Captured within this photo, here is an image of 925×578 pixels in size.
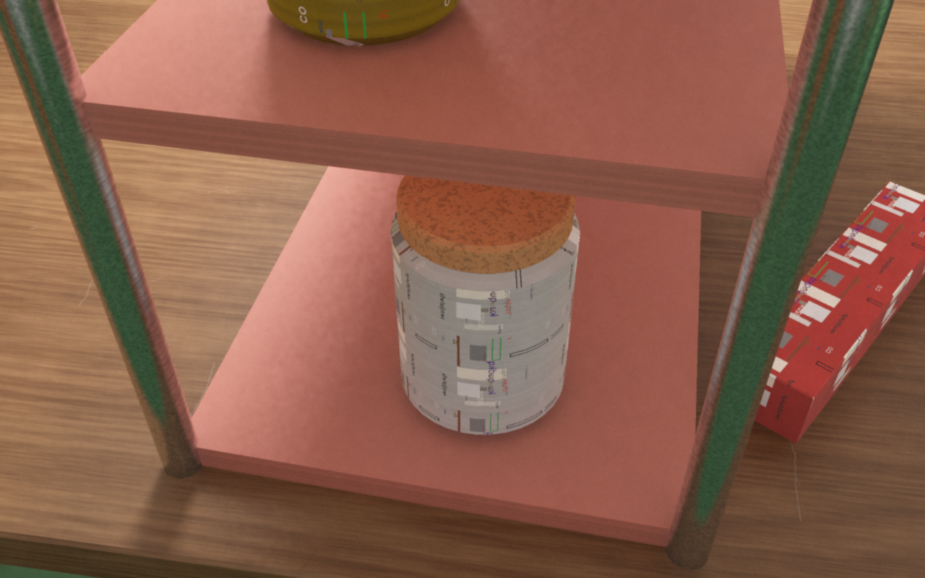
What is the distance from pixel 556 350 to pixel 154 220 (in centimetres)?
31.0

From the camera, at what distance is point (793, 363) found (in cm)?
45.6

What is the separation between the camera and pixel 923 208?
0.547 m

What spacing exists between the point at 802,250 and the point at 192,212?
16.96 inches

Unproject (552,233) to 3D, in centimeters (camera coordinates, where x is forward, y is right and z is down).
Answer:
(37.7, 3.7, -2.3)

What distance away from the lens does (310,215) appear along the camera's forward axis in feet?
1.900

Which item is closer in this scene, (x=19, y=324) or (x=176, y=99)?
(x=176, y=99)

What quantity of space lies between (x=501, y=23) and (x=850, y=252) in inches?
10.77

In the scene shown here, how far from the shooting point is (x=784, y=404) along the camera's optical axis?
45.4cm

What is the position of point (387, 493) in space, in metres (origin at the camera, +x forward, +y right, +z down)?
(0.438, -0.036, 0.098)

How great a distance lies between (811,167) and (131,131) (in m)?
0.224

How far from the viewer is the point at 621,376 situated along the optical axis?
0.478m

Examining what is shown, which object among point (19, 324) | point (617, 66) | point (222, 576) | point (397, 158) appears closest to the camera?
point (397, 158)

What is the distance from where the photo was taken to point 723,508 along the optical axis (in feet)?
1.259

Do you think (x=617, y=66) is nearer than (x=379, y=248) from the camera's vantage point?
Yes

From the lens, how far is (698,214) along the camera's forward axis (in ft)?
1.896

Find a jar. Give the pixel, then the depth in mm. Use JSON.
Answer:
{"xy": [483, 300], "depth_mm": 382}

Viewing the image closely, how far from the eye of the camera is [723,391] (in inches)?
13.15
